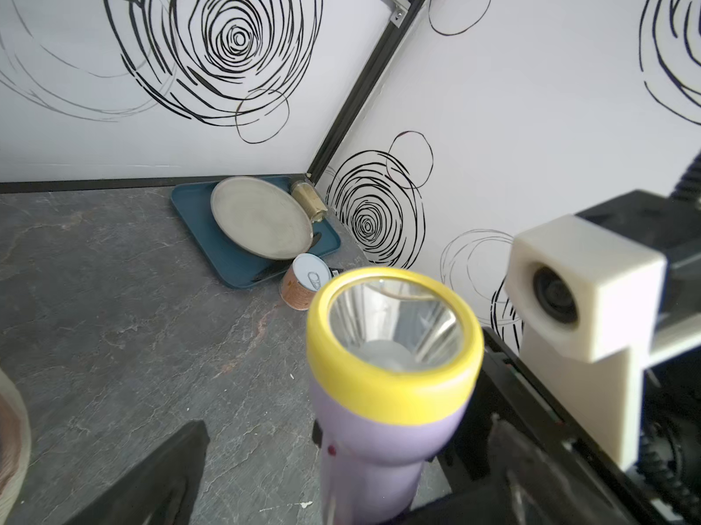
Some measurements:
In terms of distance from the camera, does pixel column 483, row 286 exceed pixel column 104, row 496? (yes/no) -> yes
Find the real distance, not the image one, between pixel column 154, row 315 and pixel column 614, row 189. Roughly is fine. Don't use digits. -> seventy-one centimetres
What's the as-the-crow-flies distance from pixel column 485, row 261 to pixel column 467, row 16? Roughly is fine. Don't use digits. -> forty-four centimetres
